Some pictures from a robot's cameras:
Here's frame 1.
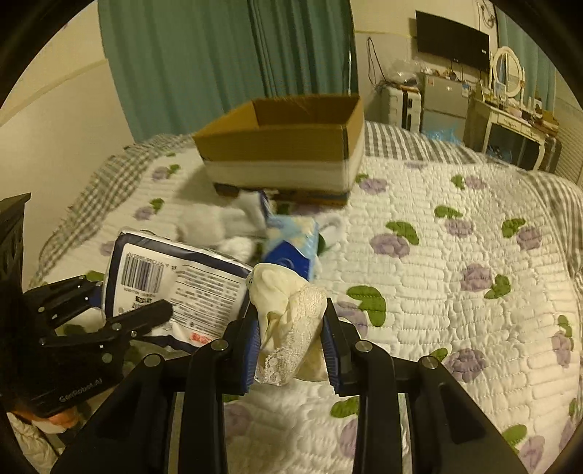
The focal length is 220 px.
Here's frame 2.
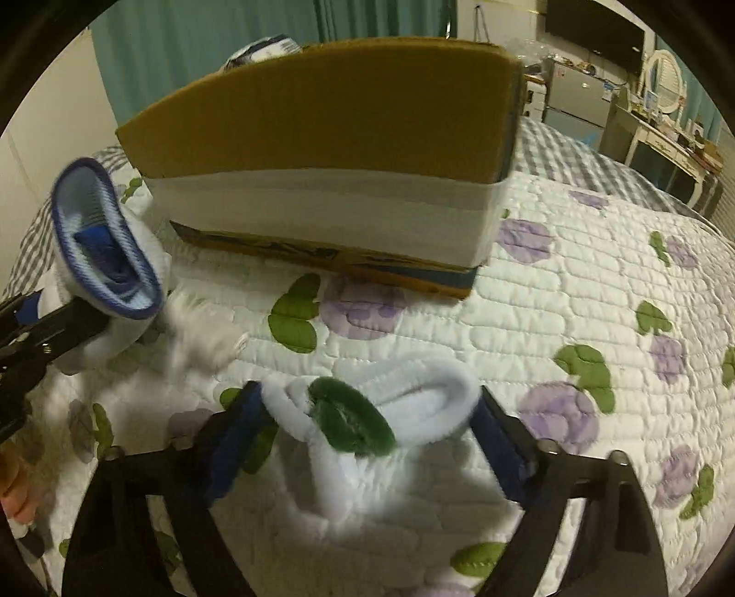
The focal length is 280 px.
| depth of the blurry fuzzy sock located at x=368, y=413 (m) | 0.092 |
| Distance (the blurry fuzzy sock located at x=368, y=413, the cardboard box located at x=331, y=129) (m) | 0.094 |
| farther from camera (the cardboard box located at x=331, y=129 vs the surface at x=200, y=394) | surface at x=200, y=394 |
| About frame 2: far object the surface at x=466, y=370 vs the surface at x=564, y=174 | surface at x=564, y=174 |
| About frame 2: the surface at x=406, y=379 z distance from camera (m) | 0.106 |
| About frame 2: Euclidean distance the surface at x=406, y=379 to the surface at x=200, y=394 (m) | 0.109 |
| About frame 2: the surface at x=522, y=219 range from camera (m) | 0.170 |
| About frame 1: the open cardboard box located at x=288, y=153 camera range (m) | 0.244 |
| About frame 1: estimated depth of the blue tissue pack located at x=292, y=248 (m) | 0.205 |
